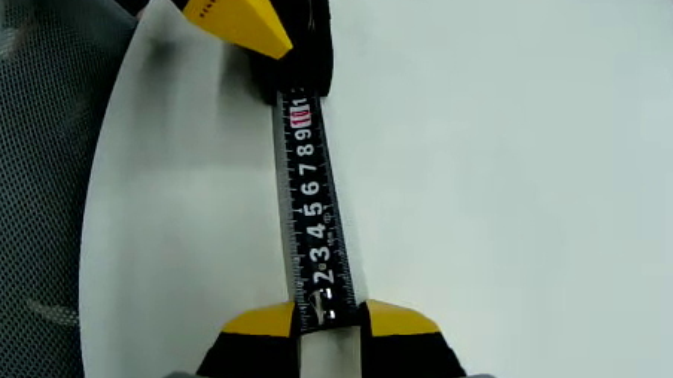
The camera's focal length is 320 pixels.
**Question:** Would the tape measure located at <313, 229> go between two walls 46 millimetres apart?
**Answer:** Yep

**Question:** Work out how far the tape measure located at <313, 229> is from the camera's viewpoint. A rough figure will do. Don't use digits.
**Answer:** One hundred thirty millimetres

